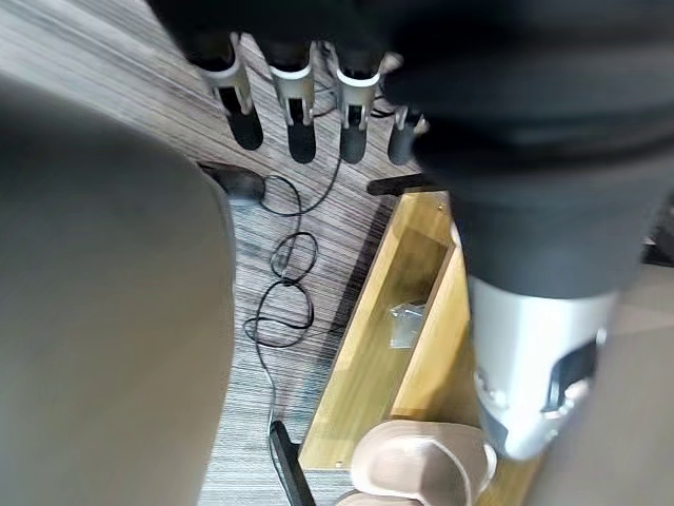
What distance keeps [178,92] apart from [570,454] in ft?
2.637

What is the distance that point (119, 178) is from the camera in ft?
0.380

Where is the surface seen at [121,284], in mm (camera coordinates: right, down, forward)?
(-73, 4, 107)

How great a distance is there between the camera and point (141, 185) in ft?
0.407

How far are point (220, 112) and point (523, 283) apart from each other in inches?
22.71

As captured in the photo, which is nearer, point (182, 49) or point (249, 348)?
point (182, 49)

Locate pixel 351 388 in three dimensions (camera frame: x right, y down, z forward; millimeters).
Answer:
(14, 219, 613)

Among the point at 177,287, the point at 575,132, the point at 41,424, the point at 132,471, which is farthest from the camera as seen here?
the point at 177,287

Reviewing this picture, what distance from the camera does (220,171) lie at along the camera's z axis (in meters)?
0.511

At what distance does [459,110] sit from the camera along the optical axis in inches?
2.42

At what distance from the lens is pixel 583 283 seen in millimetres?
71

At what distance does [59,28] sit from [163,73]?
0.430 ft

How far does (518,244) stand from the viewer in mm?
69

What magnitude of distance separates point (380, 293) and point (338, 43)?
1.787ft

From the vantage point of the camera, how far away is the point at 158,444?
0.120 m

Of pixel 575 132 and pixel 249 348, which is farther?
pixel 249 348

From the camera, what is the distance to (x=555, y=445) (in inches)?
19.80

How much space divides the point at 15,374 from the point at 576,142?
0.132 metres

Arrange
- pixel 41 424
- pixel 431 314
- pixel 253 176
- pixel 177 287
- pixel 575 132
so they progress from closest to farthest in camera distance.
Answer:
pixel 575 132 < pixel 41 424 < pixel 177 287 < pixel 431 314 < pixel 253 176

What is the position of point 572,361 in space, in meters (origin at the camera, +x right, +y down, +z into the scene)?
(0.061, 0.024, 0.088)

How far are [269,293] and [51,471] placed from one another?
0.536 meters

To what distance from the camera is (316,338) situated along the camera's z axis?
0.675 metres

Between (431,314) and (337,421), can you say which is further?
(337,421)
